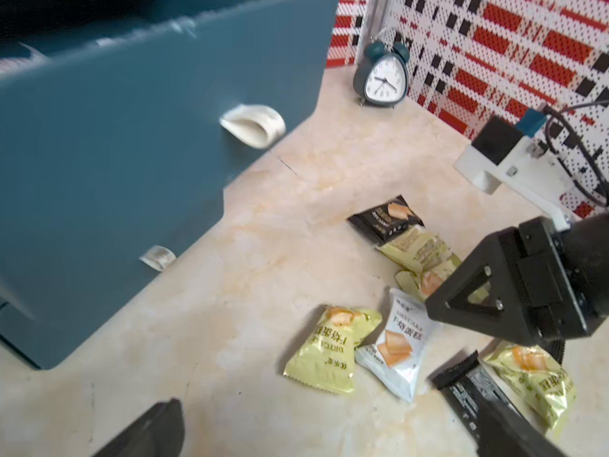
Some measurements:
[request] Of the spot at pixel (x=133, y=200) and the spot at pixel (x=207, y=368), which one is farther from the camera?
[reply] spot at pixel (x=207, y=368)
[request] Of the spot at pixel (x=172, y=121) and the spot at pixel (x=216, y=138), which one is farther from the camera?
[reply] spot at pixel (x=216, y=138)
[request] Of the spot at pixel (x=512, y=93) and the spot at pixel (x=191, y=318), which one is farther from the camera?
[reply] spot at pixel (x=512, y=93)
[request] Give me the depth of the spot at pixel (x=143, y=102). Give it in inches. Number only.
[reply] 3.8
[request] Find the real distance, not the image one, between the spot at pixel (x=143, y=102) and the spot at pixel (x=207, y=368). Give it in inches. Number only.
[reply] 8.1
